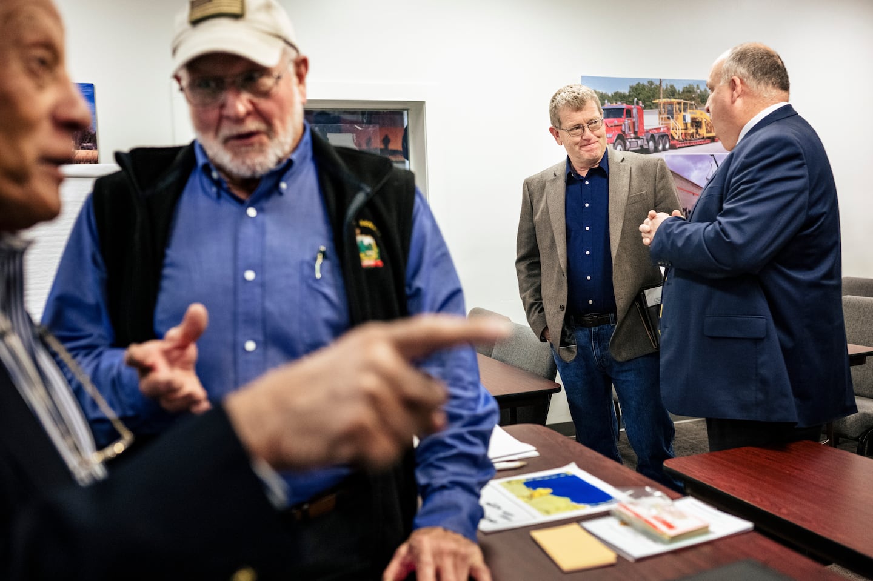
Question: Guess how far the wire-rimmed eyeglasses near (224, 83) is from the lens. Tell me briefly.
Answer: About 1.16 metres from the camera.

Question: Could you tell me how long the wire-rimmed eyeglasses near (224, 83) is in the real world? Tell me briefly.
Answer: Probably 0.14 metres.

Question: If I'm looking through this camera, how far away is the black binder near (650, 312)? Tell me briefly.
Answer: 2.61 metres or so.

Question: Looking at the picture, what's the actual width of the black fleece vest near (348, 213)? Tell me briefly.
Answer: Maybe 0.58 metres.

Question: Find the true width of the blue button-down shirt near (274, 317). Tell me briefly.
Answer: 0.63 metres or so.

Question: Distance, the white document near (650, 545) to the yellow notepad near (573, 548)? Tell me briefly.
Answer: I get 0.11 metres.

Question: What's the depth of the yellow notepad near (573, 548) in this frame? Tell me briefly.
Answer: 1.20 metres from the camera.

